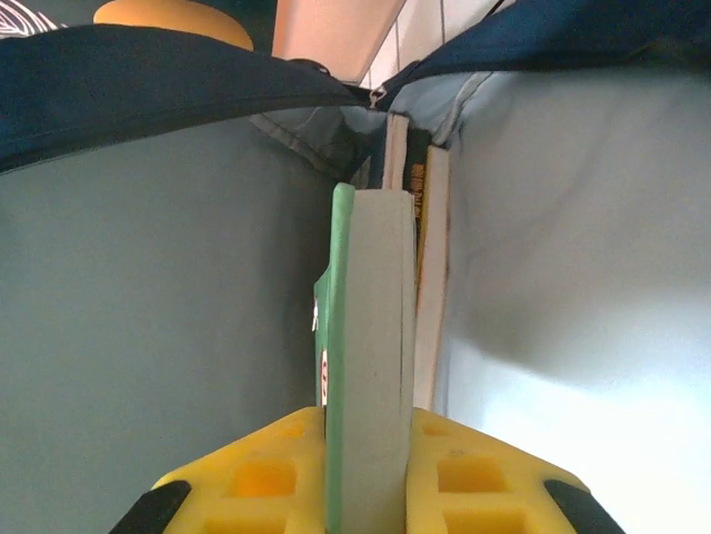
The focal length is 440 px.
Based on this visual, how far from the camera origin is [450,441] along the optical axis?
0.242ft

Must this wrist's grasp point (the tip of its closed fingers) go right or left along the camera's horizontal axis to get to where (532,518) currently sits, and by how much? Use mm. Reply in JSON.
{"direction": "right", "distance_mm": 21}

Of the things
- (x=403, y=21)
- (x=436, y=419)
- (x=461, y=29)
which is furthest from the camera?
(x=403, y=21)

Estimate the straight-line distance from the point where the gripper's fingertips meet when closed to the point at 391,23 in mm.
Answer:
466

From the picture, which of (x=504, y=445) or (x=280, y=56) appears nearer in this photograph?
(x=504, y=445)

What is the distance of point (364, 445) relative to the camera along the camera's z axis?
6.2 centimetres

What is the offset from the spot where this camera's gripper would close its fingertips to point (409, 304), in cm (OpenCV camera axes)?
(0.7, -2.9, -2.3)

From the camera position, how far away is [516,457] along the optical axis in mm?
68

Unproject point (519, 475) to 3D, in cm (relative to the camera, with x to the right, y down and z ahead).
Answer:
(2.4, 3.0, 6.3)

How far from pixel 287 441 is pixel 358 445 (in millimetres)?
18

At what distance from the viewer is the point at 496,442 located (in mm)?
73

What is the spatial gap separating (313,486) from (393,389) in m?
0.02

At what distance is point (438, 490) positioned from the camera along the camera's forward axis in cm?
6.1

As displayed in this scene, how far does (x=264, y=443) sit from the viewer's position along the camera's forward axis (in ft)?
0.24

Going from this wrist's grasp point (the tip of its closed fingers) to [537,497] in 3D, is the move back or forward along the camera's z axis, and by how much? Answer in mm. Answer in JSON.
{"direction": "back", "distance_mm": 35}

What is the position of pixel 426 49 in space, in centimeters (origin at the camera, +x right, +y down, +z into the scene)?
(6.0, -18.7, 36.7)

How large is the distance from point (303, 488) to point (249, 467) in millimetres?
13

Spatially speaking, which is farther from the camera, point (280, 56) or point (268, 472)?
point (280, 56)

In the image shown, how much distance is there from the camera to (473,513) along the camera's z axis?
0.06m

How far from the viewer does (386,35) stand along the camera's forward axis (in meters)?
0.47

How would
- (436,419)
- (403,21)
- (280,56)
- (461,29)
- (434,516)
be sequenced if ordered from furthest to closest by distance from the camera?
(280,56), (403,21), (461,29), (436,419), (434,516)

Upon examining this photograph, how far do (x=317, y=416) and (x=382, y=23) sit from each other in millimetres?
495

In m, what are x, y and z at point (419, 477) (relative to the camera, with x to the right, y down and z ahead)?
(0.009, 0.030, 0.063)

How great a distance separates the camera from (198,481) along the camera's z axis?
6.3 centimetres
